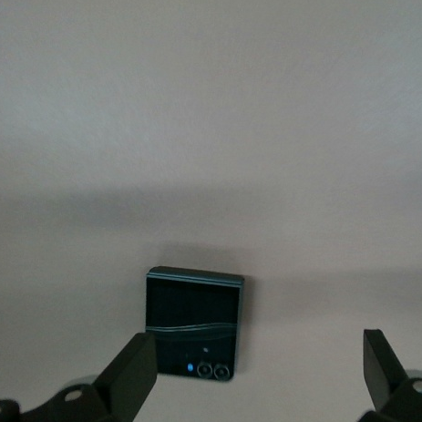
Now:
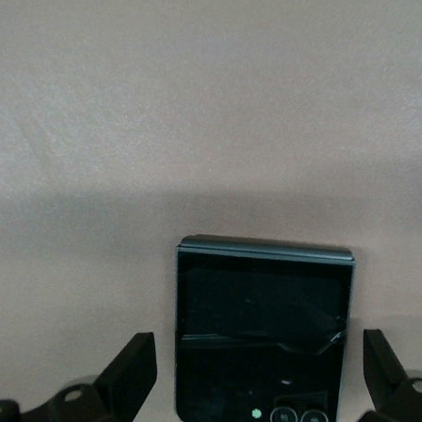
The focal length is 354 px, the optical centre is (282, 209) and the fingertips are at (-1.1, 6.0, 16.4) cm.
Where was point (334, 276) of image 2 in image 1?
[231, 293]
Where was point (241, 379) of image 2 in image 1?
[182, 348]
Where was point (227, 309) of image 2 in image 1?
[173, 309]
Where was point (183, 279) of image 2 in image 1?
[149, 292]
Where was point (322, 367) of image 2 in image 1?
[225, 341]
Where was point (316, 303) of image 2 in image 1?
[222, 307]
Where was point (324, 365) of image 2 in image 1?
[225, 340]
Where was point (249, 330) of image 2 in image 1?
[185, 321]
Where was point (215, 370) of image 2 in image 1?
[167, 342]
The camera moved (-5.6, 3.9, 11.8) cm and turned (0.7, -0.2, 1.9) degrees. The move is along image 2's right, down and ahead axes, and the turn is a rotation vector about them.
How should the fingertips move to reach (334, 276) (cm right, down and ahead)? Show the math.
Same point in image 1: (231, 293)
Lens distortion: small
Without the rotation = (231, 293) rotated by (-0.7, 0.2, -1.9) degrees = (235, 299)
Shift in x = 235 - 334 = -99 px
Pixels from centre = 235 - 282 = -47 px
Depth = (focal length × move right - pixels from centre × move ahead) / shift = (354 × (-5.6) - (-47) × 11.8) / (-99) = (-1982.4 - (-554.6)) / (-99) = -1427.8 / (-99) = 14.4 cm
Right of the camera = (x - centre x) × depth / focal length = (334 - 282) × 14.4 / 354 = 2.1 cm
Down from the camera = (y - centre y) × depth / focal length = (276 - 209) × 14.4 / 354 = 2.7 cm
Offset = (right, down, depth) - fingertips = (2.1, 2.7, 14.4) - (-1.1, 6.0, 16.4) = (3.2, -3.3, -2.0) cm
Would the fingertips close on that exact spot? no
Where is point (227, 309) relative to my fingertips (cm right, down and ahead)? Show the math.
Same point in image 1: (173, 309)
Lens distortion: small
Without the rotation = (173, 309) rotated by (-0.7, 0.2, -1.9) degrees = (177, 317)
Shift in x = 177 - 227 = -50 px
Pixels from centre = 177 - 282 = -105 px
Depth = (focal length × move right - pixels from centre × move ahead) / shift = (354 × (-5.6) - (-105) × 11.8) / (-50) = (-1982.4 - (-1239)) / (-50) = -743.4 / (-50) = 14.9 cm
Right of the camera = (x - centre x) × depth / focal length = (227 - 282) × 14.9 / 354 = -2.3 cm
Down from the camera = (y - centre y) × depth / focal length = (309 - 209) × 14.9 / 354 = 4.2 cm
Offset = (right, down, depth) - fingertips = (-2.3, 4.2, 14.9) - (-1.1, 6.0, 16.4) = (-1.2, -1.8, -1.5) cm
Would the fingertips close on that exact spot? no
